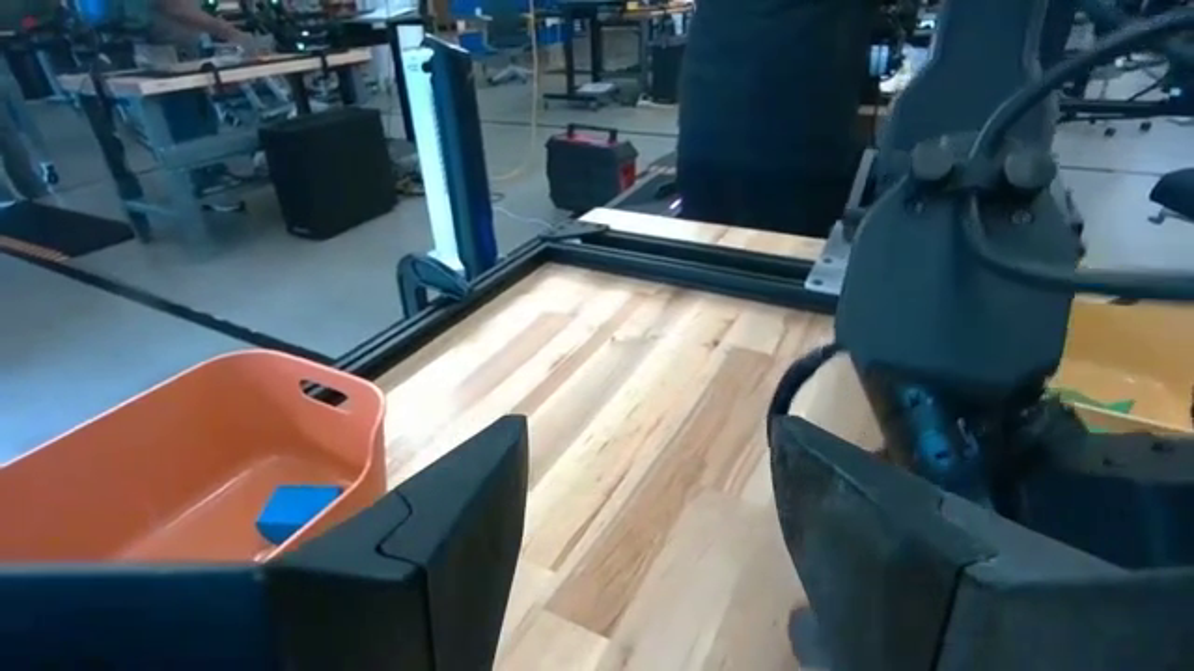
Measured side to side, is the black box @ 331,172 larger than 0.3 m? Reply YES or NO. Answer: YES
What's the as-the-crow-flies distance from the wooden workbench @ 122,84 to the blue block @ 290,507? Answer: ~3.351 m
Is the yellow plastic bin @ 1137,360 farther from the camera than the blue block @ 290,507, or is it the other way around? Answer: the yellow plastic bin
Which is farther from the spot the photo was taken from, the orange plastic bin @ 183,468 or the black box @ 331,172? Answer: the black box
